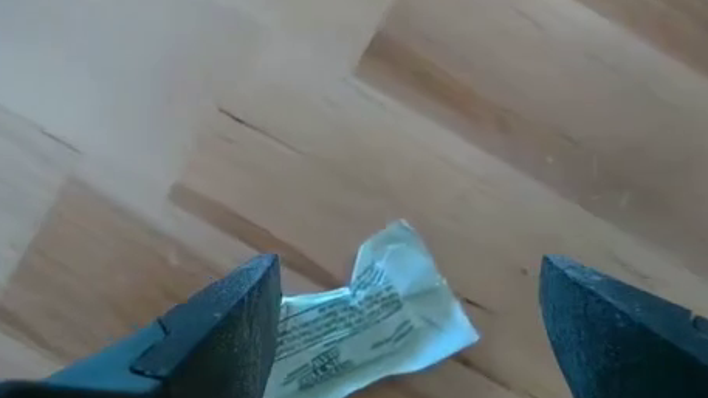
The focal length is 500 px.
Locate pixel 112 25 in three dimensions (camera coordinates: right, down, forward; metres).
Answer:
(-0.057, -0.041, 0.118)

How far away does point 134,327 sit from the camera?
0.386 feet

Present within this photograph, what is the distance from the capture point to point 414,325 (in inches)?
4.68

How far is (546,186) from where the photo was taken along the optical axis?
121mm

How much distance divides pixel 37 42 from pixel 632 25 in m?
0.144

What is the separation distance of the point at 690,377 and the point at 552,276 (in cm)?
3.7

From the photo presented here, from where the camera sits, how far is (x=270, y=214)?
11.9 cm

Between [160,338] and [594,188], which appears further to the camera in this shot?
[594,188]

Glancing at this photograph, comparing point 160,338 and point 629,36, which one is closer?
point 160,338

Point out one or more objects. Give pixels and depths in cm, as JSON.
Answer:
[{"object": "sachet", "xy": [358, 324], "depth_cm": 11.8}]

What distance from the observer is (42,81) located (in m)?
0.118

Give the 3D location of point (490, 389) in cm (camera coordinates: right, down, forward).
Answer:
(3.3, 4.5, 12.0)

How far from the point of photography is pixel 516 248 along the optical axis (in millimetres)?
121

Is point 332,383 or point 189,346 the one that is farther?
point 332,383

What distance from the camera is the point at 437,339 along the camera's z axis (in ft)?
0.392

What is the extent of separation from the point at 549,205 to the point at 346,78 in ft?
0.190

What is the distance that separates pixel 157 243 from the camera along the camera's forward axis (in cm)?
11.8

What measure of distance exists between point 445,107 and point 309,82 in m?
0.033
